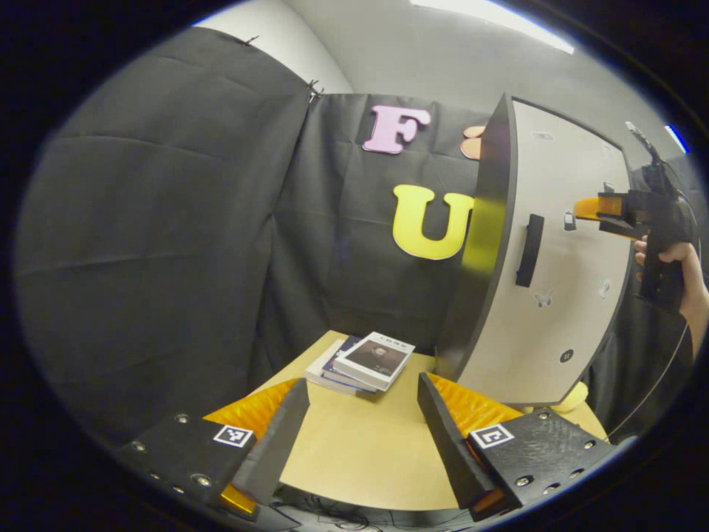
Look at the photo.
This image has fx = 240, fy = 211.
**Question:** Find the real distance, not the image one, between the cabinet at (557, 295) and the dark vertical handle at (529, 241).
**Answer:** 16.2 cm

**Question:** How much further from the camera does the point at (467, 337) appear to be than the dark vertical handle at (529, 241)?
**Answer:** 10.3 cm

**Question:** How far off is the cabinet at (557, 295) from whoever took this picture?
**Answer:** 35.0 cm

**Question:** Is the point at (187, 346) less than 100 cm away from where the picture was taken? True or false?
**Answer:** true

